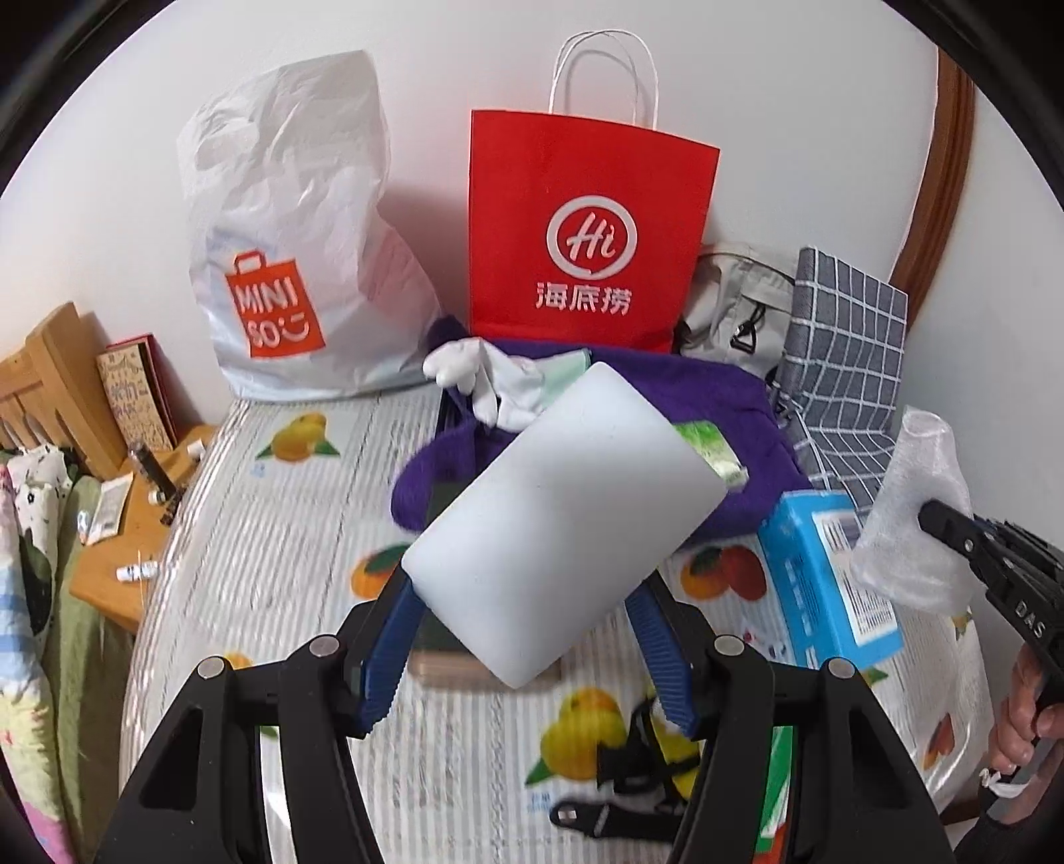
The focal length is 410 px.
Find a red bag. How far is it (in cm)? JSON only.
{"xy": [585, 214], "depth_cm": 31.8}
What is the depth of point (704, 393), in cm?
43.1
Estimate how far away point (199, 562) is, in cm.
25.3
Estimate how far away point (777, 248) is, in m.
0.446
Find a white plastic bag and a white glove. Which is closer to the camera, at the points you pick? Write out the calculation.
White plastic bag: at (316, 301), depth ≈ 27.6 cm
White glove: at (511, 391), depth ≈ 38.0 cm
Comparison: 27.6 < 38.0
Closer to the camera: white plastic bag
